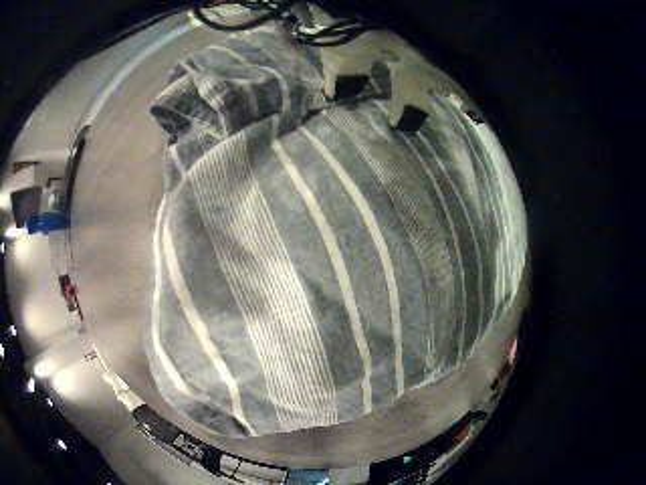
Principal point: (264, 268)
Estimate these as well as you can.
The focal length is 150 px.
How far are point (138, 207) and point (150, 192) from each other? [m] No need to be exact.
0.02 meters
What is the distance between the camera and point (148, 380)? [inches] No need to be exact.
6 inches
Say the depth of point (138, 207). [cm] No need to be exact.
9 centimeters
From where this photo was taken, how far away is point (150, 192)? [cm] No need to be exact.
9 centimeters
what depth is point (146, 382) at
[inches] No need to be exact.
7 inches
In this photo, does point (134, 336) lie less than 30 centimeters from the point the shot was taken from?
yes
